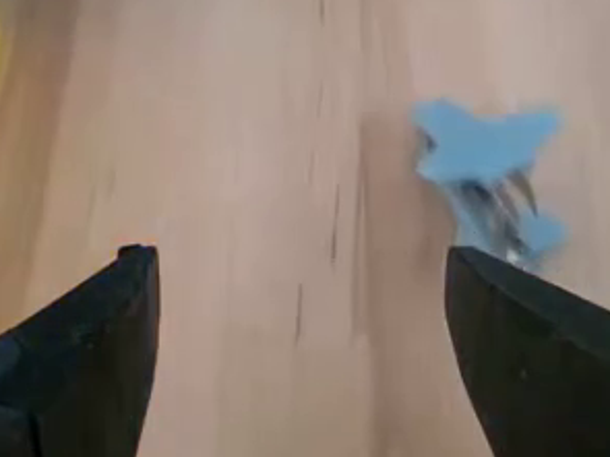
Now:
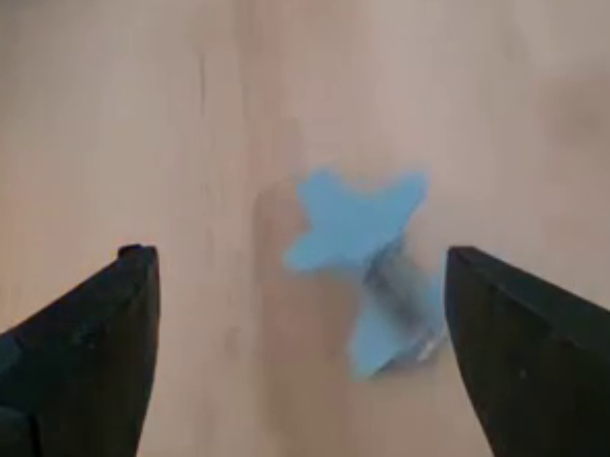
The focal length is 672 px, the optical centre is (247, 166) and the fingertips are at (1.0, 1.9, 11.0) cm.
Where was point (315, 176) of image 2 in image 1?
[432, 104]
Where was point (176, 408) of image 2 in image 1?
[274, 301]
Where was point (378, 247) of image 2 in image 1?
[508, 170]
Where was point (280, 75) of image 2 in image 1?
[397, 9]
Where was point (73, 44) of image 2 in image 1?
out of view
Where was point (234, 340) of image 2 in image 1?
[336, 245]
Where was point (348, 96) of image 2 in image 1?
[462, 36]
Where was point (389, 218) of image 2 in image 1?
[519, 146]
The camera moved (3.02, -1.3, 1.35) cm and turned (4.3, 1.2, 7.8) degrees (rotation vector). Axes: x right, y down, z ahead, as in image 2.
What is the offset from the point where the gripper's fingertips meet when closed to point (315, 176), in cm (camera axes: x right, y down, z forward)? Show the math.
In image 1: (432, 104)
Lens distortion: small
With the camera's turn undone = (432, 104) rotated by (-4.3, -1.2, -7.8) degrees = (409, 131)
Shift in x = 409 - 315 = 94 px
Pixels from centre = 409 - 247 = 162 px
Depth = (focal length * move right - pixels from centre * move ahead) / shift = (672 * 3.02 - 162 * 1.35) / 94 = (2029.44 - 218.7) / 94 = 1810.74 / 94 = 19.3 cm
Right of the camera = (x - centre x) * depth / focal length = (315 - 247) * 19.3 / 672 = 2.0 cm
Down from the camera = (y - centre y) * depth / focal length = (176 - 166) * 19.3 / 672 = 0.3 cm
From the fingertips = (right, down, depth) - fingertips = (2.0, 0.3, 19.3) - (1.0, 1.9, 11.0) = (1.0, -1.6, 8.3) cm
Is that point where the fingertips would close? no
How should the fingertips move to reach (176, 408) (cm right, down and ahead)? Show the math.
In image 1: (274, 301)
Lens distortion: small
With the camera's turn undone = (274, 301) rotated by (-4.3, -1.2, -7.8) degrees = (282, 350)
Shift in x = 282 - 176 = 106 px
Pixels from centre = 282 - 247 = 35 px
Depth = (focal length * move right - pixels from centre * move ahead) / shift = (672 * 3.02 - 35 * 1.35) / 106 = (2029.44 - 47.25) / 106 = 1982.19 / 106 = 18.7 cm
Right of the camera = (x - centre x) * depth / focal length = (176 - 247) * 18.7 / 672 = -2.0 cm
Down from the camera = (y - centre y) * depth / focal length = (408 - 166) * 18.7 / 672 = 6.7 cm
From the fingertips = (right, down, depth) - fingertips = (-2.0, 6.7, 18.7) - (1.0, 1.9, 11.0) = (-3.0, 4.8, 7.7) cm
Is that point where the fingertips would close? no
